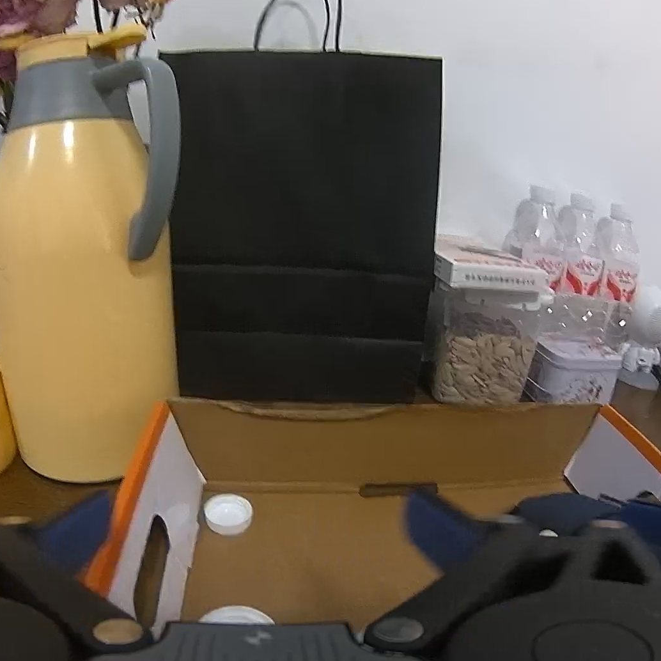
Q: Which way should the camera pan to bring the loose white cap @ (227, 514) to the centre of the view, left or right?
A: Left
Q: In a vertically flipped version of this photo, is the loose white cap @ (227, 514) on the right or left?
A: Left
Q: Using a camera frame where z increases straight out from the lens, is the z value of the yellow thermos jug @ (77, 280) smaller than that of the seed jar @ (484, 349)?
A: Yes
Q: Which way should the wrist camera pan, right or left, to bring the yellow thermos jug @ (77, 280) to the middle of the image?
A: Left
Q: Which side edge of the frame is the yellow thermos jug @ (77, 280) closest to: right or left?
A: Left
